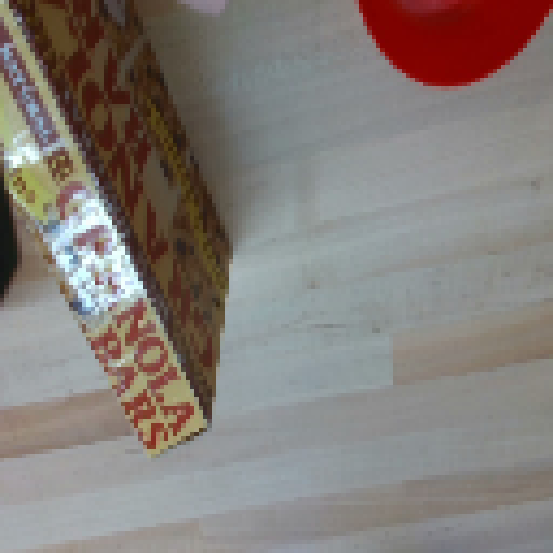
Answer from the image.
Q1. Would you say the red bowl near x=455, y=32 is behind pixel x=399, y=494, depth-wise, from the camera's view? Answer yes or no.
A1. no

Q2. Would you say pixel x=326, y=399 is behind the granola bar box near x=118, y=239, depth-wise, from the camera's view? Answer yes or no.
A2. yes

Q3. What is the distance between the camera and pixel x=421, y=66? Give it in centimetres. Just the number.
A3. 30.1

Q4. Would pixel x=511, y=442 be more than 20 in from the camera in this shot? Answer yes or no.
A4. no

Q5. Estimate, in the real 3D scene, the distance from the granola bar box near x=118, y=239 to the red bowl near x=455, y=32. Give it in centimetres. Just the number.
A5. 20.8

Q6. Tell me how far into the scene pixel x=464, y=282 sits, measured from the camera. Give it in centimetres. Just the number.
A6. 37.9

